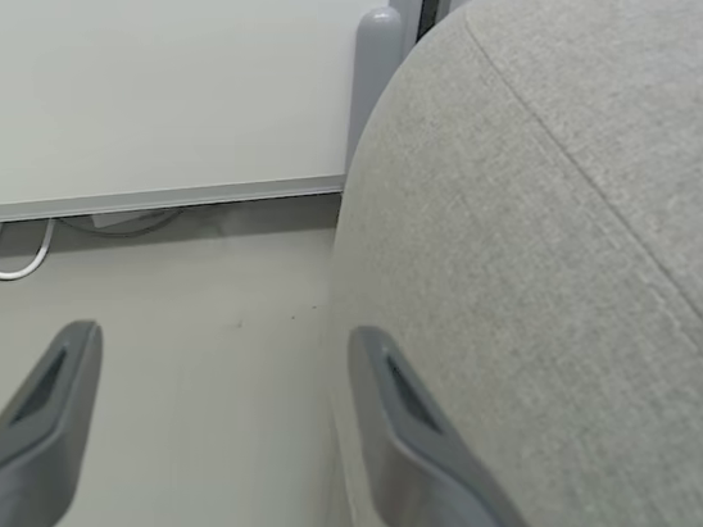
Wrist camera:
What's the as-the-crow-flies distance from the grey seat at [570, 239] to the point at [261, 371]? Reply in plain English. About 409 mm apart.
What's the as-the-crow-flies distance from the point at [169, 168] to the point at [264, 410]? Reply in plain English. About 257 mm apart.
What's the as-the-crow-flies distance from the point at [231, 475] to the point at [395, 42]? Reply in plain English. About 393 mm apart.
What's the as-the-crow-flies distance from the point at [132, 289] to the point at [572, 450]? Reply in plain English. About 539 mm apart.
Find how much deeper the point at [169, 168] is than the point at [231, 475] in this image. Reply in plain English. The point at [169, 168] is farther by 138 mm.
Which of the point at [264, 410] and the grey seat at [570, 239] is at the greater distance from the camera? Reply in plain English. The point at [264, 410], by depth.
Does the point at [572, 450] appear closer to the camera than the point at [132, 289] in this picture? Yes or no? yes
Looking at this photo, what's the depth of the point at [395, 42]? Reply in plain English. It's roughly 578 mm from the lens.
